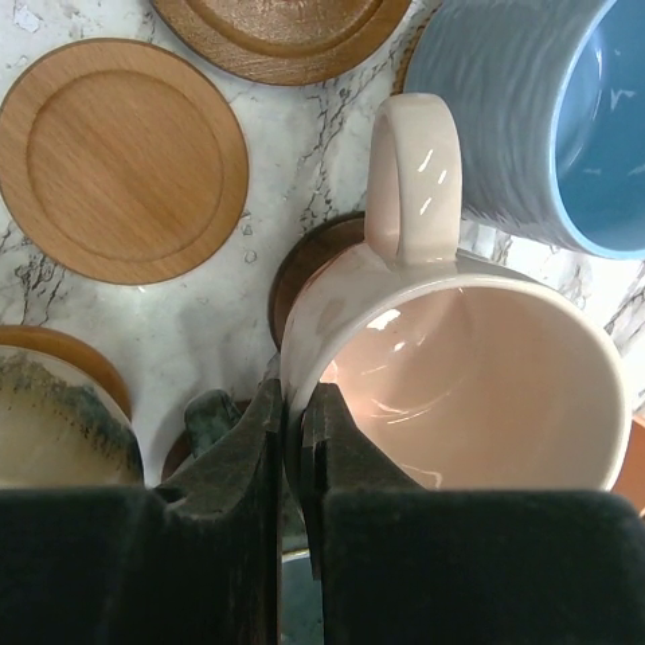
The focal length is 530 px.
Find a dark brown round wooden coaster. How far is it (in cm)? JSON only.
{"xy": [308, 262], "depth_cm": 23.4}
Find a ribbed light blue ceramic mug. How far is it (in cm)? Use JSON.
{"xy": [591, 108], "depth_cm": 23.7}
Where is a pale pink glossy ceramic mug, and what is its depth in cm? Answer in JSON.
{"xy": [470, 376], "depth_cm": 19.4}
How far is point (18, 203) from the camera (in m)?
0.189
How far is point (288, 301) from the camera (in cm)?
23.8
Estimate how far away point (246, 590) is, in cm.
5.9
